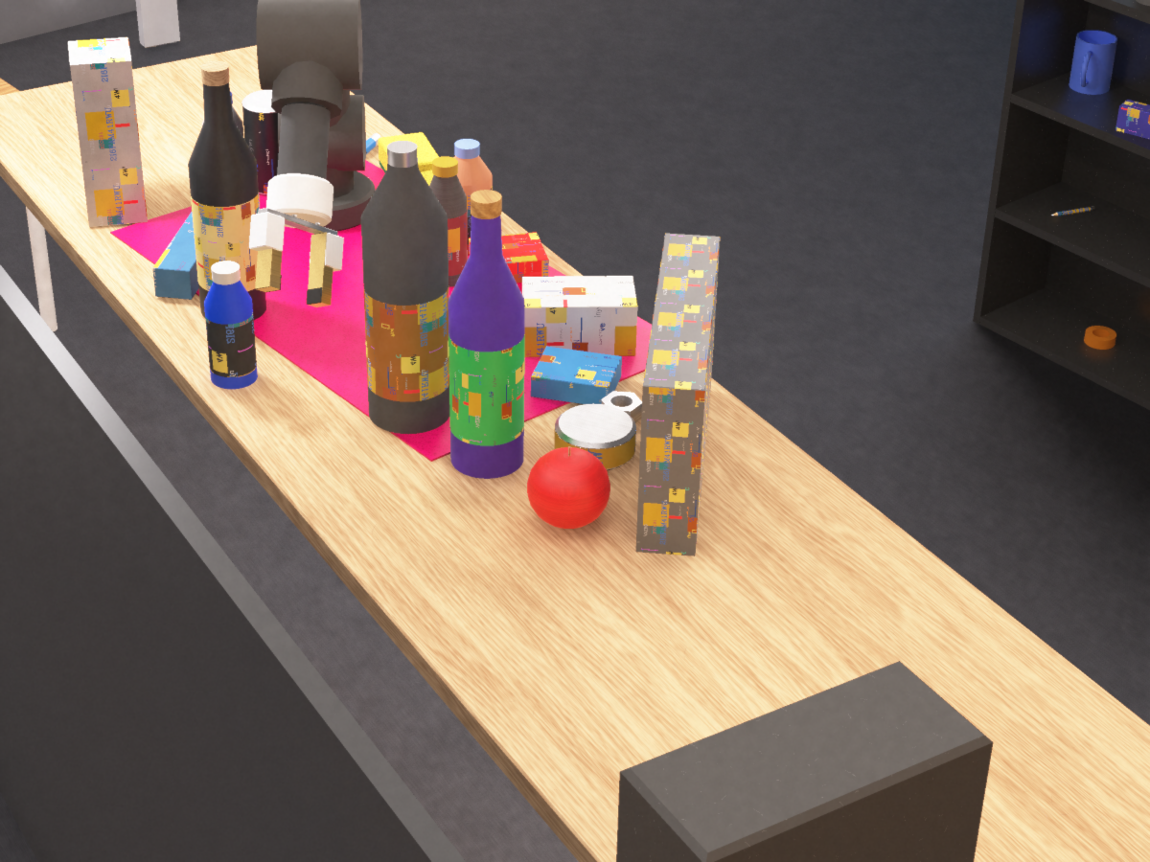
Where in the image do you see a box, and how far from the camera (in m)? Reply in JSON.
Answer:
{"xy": [107, 131], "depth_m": 2.540}

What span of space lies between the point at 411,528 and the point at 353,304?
0.463m

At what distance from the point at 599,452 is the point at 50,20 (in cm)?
349.4

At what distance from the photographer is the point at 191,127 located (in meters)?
2.866

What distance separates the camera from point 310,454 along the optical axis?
85.70 inches

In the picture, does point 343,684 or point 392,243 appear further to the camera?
point 343,684

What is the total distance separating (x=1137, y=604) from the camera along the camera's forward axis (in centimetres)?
327.6

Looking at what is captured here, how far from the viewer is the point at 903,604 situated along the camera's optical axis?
197.5cm

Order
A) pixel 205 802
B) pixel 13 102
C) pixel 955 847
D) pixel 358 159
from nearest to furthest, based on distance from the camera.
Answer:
pixel 955 847 → pixel 205 802 → pixel 358 159 → pixel 13 102

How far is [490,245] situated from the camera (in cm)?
202.3

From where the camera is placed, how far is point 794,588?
1.994 metres

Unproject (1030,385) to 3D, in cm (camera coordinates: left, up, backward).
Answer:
(-83.8, 8.4, -383.9)

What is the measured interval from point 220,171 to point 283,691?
86.4 cm

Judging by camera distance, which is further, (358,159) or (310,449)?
(358,159)

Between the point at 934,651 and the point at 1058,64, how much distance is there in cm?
218.0

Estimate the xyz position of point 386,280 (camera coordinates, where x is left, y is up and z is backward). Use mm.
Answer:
(191, 153, -2114)

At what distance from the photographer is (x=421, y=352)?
7.085 feet

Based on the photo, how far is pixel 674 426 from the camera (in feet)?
6.424
